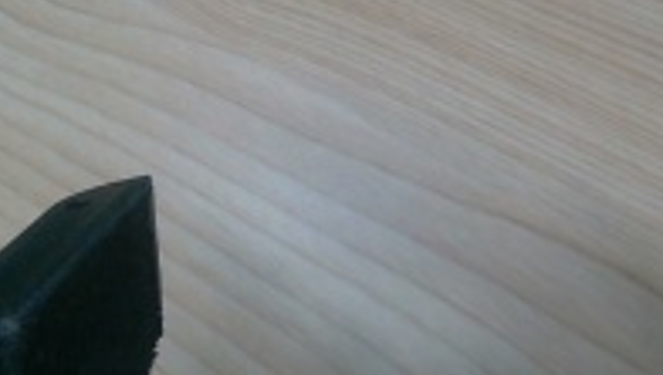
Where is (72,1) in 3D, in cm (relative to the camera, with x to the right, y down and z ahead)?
(-6.4, -4.6, 18.6)

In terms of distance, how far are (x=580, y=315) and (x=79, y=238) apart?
9.1 cm

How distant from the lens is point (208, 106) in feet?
0.540

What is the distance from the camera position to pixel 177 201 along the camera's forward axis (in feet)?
0.498

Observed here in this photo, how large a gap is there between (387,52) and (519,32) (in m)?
0.031

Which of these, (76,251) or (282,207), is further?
(282,207)

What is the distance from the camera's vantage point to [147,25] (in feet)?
0.591

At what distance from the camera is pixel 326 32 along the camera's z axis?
0.174 m

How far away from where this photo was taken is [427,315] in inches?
5.28

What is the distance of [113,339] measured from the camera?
0.083 m

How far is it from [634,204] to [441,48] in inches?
2.21

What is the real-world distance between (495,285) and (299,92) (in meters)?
0.062

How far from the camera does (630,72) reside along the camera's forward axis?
16.2cm

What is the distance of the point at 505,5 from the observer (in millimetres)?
176

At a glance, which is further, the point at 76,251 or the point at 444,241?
the point at 444,241

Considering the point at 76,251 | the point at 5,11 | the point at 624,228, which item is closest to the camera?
the point at 76,251

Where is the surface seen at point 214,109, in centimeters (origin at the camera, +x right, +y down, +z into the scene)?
(-2.5, -1.7, 16.4)

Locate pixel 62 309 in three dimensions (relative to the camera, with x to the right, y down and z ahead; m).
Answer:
(-0.026, 0.012, 0.072)

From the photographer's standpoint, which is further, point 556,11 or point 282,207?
point 556,11

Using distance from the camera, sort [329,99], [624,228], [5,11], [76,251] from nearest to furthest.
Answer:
[76,251] < [624,228] < [329,99] < [5,11]

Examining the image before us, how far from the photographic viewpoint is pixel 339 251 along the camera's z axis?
14.3cm

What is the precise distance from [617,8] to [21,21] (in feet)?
0.475
